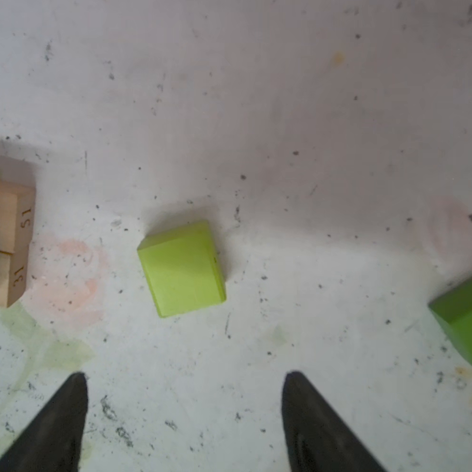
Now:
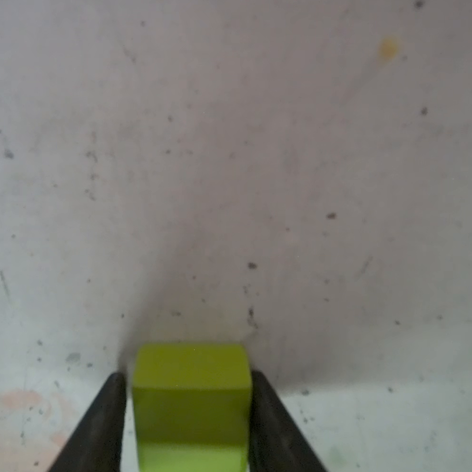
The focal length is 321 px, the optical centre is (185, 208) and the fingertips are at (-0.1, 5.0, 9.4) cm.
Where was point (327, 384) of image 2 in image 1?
[279, 274]
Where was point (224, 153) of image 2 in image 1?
[238, 101]
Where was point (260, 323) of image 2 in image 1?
[242, 219]
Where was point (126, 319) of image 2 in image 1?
[157, 200]
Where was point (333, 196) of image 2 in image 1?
[298, 140]
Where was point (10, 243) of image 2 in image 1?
[96, 133]
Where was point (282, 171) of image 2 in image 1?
[270, 118]
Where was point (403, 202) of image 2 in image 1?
[339, 152]
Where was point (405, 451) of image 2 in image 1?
[326, 339]
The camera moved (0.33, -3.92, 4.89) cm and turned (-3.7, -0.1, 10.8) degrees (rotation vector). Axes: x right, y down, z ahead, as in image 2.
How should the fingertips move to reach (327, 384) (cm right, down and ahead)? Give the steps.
Match in image 1: (279, 274)
Lens distortion: small
Without the rotation = (279, 274) rotated by (3.7, 0.1, -10.8) degrees = (287, 234)
Shift in y = 234 - 384 = -150 px
Pixels from centre = 234 - 208 = 26 px
Depth = (focal length * move down - pixels from centre * move ahead) / shift = (321 * (-3.92) - 26 * 4.89) / (-150) = (-1258.32 - 127.14) / (-150) = -1385.46 / (-150) = 9.2 cm
Right of the camera: about 4.1 cm
Down from the camera: about 4.8 cm
From the fingertips = (right, down, depth) - fingertips = (4.1, 4.8, 9.2) - (-0.1, 5.0, 9.4) = (4.2, -0.2, -0.2) cm
Is that point where the fingertips would close? maybe
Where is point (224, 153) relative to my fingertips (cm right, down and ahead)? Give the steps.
Match in image 1: (238, 101)
Lens distortion: small, but non-square pixels can throw off triangulation
Depth by eye: about 7.6 cm
Right of the camera = (x - centre x) * depth / focal length = (224 - 185) * 7.6 / 321 = 0.9 cm
Down from the camera = (y - centre y) * depth / focal length = (153 - 208) * 7.6 / 321 = -1.3 cm
From the fingertips = (right, down, depth) - fingertips = (0.9, -1.3, 7.6) - (-0.1, 5.0, 9.4) = (1.0, -6.3, -1.8) cm
Is that point where the fingertips would close? no
